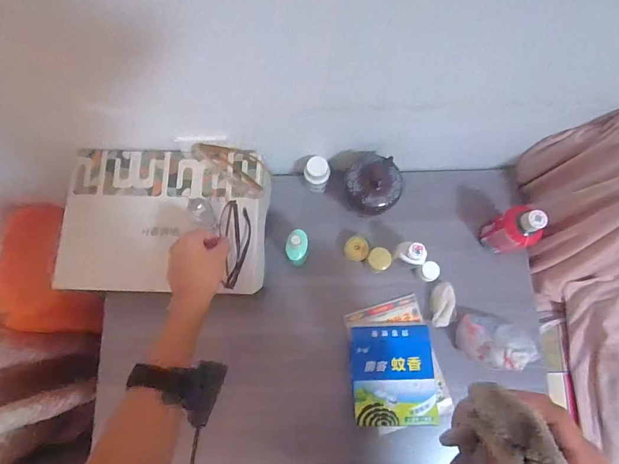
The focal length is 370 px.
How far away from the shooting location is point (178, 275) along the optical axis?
0.46 metres

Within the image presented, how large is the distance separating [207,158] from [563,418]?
1.852 ft

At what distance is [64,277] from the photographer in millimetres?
587

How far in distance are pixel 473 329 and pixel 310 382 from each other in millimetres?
302

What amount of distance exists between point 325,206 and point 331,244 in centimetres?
7.7

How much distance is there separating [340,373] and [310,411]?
0.09m

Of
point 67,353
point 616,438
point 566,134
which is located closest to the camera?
point 566,134

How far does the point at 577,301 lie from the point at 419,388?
0.44 meters

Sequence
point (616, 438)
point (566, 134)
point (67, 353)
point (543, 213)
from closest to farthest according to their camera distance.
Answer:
point (543, 213), point (566, 134), point (616, 438), point (67, 353)

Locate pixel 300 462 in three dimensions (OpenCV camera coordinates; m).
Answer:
(-0.016, 0.407, 0.655)

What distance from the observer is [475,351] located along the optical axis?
625 millimetres

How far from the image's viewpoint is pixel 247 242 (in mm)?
575

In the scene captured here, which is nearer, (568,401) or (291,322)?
(291,322)

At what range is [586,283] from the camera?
2.603 feet

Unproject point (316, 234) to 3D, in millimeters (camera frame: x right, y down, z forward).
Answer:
(13, 4, 715)

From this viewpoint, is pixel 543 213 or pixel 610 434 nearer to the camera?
pixel 543 213

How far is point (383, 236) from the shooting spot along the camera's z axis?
2.481 ft

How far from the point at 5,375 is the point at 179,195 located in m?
0.61

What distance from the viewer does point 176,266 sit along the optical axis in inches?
18.31

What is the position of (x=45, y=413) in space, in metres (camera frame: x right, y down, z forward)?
(-0.534, 0.368, 0.751)

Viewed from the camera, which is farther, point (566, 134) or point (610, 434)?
point (610, 434)

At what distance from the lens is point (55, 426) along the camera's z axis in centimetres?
92.6

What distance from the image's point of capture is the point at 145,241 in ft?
1.98
